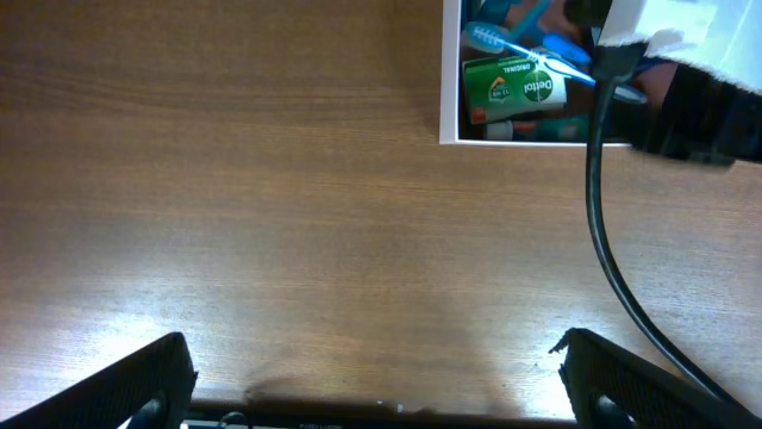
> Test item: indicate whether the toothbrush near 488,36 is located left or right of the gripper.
right
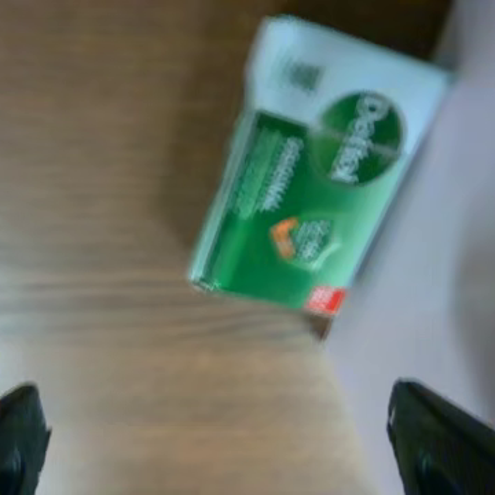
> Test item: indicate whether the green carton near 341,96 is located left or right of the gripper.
right
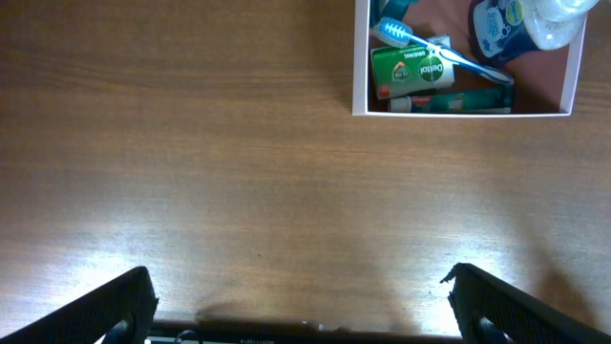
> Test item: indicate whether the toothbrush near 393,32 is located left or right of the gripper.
right
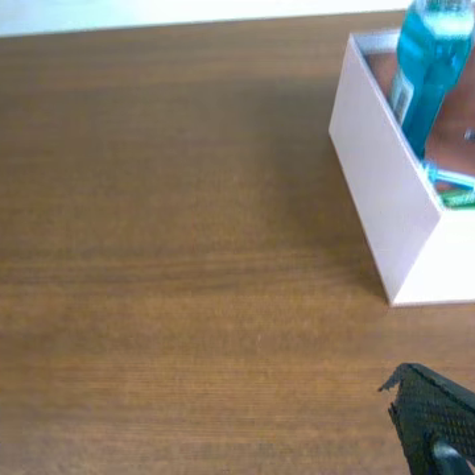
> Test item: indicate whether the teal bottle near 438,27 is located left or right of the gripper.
right
